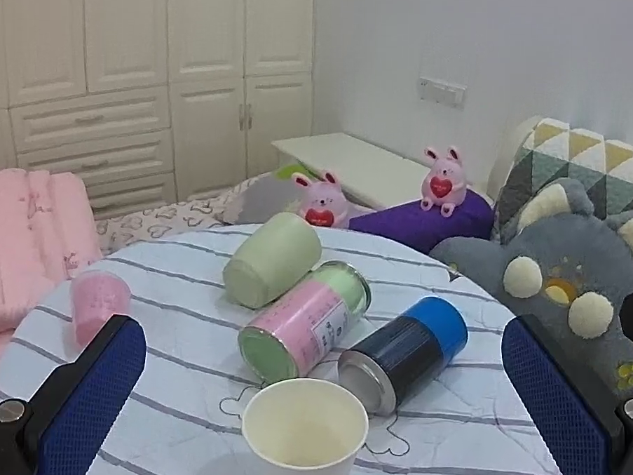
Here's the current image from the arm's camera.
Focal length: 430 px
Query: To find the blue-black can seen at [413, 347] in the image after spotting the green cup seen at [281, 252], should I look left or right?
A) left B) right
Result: B
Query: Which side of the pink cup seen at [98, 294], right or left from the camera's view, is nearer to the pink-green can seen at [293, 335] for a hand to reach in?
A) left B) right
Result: B
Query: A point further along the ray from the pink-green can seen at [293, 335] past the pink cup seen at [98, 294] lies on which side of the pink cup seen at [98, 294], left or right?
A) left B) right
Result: A
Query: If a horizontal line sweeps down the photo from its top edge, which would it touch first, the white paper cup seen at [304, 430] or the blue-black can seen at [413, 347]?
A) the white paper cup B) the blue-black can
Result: B
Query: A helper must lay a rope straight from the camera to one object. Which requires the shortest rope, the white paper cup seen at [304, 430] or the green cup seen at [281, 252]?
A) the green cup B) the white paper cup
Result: B
